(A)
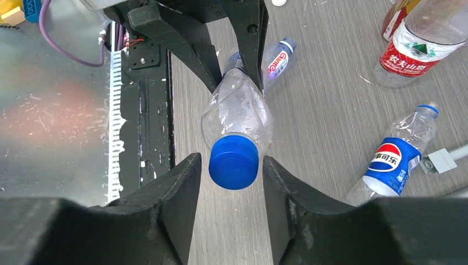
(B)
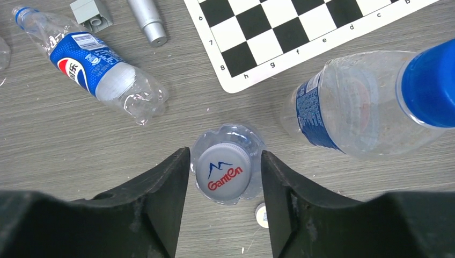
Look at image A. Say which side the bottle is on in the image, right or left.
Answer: right
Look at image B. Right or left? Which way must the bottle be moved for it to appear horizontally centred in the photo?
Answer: right
